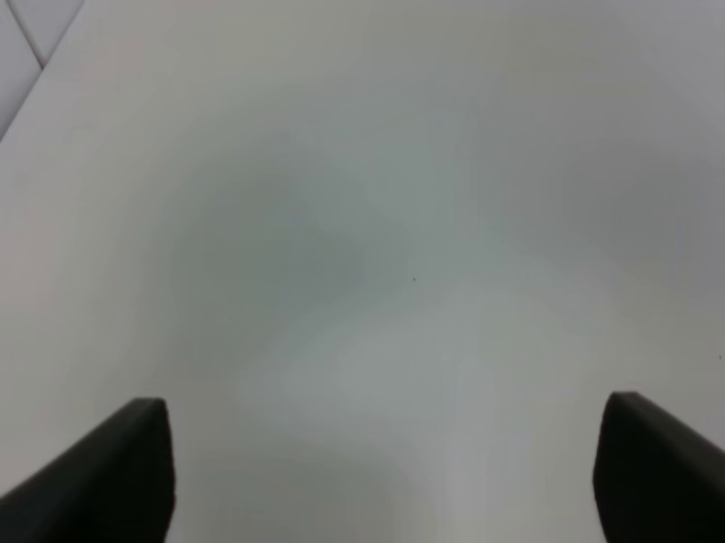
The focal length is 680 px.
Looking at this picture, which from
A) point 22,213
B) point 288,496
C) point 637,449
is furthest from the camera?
point 22,213

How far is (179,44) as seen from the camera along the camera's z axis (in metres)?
0.564

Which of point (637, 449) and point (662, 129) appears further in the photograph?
point (662, 129)

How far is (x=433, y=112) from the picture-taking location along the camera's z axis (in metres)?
0.519

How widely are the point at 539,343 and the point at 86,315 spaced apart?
0.279 metres

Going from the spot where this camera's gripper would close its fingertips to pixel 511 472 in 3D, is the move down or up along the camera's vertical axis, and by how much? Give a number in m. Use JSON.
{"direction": "down", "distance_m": 0.076}

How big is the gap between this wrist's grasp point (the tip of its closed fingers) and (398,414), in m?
0.273

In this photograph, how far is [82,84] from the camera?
53.9 centimetres

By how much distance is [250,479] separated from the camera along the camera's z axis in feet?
1.218

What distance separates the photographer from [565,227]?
463 mm

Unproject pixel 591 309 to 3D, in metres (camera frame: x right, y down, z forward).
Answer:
(0.139, 0.021, 0.430)

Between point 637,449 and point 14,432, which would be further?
point 14,432

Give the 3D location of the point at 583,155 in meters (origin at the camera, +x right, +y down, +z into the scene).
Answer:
(0.154, -0.086, 0.495)

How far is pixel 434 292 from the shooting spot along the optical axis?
0.437m

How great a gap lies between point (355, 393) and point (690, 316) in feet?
0.696

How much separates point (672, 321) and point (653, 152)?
138mm

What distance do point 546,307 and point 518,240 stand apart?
0.053 meters

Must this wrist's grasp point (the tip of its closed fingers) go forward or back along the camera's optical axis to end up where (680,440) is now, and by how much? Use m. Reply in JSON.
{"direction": "back", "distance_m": 0.022}

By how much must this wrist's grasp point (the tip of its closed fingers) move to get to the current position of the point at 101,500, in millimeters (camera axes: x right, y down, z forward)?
(-40, 1, -29)

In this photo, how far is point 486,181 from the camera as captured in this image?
48.4 cm

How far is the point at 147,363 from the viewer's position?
1.348 feet

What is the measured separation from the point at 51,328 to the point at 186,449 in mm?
120

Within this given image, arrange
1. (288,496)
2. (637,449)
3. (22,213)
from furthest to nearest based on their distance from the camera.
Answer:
(22,213) → (288,496) → (637,449)

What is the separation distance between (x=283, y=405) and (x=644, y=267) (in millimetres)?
245

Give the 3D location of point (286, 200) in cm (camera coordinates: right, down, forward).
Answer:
(-5.8, -5.2, 47.7)

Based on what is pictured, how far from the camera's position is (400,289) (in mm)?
438

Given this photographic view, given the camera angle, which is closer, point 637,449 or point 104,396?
point 637,449
